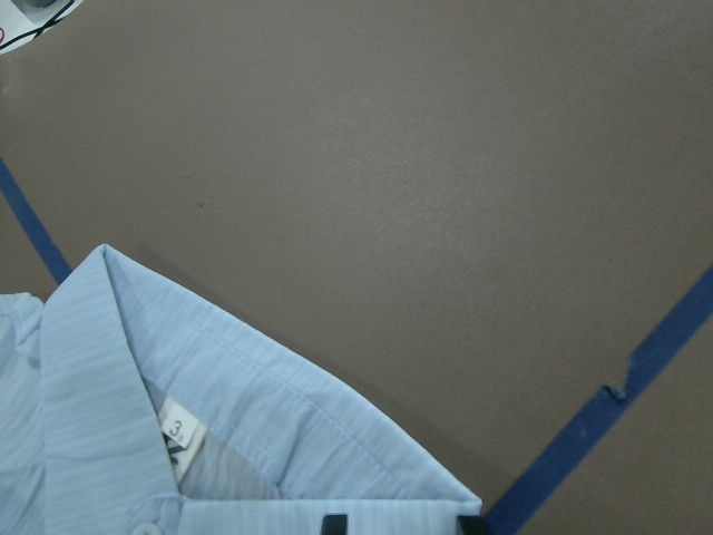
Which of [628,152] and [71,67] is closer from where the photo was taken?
[628,152]

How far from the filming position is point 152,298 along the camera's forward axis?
22.8cm

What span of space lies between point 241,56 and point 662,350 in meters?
0.250

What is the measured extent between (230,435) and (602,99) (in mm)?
201

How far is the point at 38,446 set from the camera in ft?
0.728

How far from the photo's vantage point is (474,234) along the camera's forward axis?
0.205m

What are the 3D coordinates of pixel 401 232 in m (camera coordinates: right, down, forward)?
(0.018, -0.014, 0.215)

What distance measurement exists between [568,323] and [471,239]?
4.9cm

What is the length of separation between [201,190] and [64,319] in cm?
8.6

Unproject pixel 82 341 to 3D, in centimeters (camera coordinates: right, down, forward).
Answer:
(-11.9, 3.3, 22.4)

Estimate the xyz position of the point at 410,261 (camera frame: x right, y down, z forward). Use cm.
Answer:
(2.1, -0.2, 20.9)

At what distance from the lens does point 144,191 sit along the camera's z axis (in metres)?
0.268

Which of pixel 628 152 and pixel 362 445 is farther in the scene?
pixel 628 152

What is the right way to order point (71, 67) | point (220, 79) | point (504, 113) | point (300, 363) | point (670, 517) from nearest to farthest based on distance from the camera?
point (670, 517)
point (300, 363)
point (504, 113)
point (220, 79)
point (71, 67)

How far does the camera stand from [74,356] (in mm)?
222

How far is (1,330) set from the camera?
0.822 ft

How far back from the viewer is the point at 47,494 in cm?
20.1

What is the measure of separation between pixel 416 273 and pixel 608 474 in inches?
3.71

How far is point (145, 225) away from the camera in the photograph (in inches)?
10.15

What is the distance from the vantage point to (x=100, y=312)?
0.746ft

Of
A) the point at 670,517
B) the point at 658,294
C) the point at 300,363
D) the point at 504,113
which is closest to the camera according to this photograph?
the point at 670,517

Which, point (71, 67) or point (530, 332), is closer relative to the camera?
point (530, 332)

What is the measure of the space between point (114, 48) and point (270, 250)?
0.197 meters
